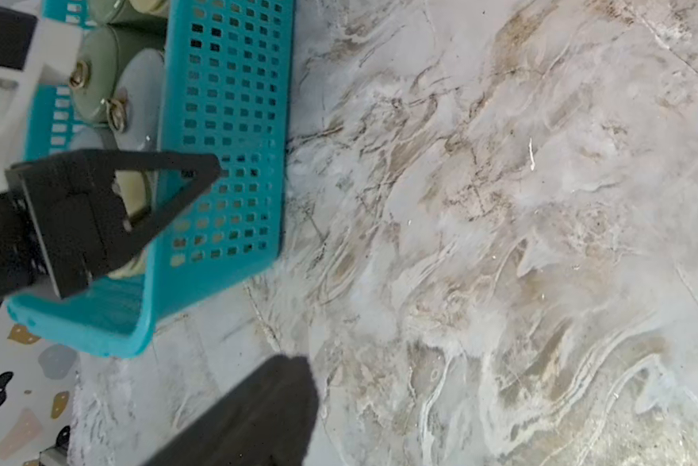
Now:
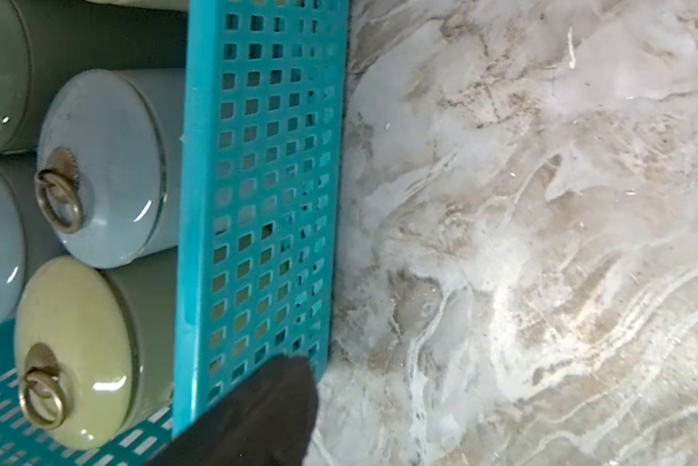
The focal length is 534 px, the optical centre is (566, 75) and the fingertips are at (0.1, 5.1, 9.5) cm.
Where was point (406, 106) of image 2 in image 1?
[422, 206]
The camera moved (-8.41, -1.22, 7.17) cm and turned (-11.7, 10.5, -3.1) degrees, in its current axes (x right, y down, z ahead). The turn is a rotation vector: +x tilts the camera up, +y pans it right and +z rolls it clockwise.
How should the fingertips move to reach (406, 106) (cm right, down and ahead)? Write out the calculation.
Same point in image 1: (422, 206)
Lens distortion: small
Without the rotation = (422, 206) rotated by (11.7, -10.5, 3.1) degrees = (311, 88)
Shift in x = 311 − 406 = -95 px
Pixels from centre = 311 − 566 = -255 px
Depth = (focal length × move right − pixels from centre × move ahead) ÷ shift = (534 × (-8.41) − (-255) × 7.17) ÷ (-95) = (-4490.94 − (-1828.35)) ÷ (-95) = -2662.59 ÷ (-95) = 28.0 cm
Right of the camera = (x − centre x) × depth ÷ focal length = (406 − 566) × 28.0 ÷ 534 = -8.4 cm
Down from the camera = (y − centre y) × depth ÷ focal length = (106 − 75) × 28.0 ÷ 534 = 1.6 cm
From the fingertips = (right, down, depth) − fingertips = (-8.4, 1.6, 28.0) − (0.1, 5.1, 9.5) = (-8.5, -3.5, 18.5) cm
Between the fingers? no
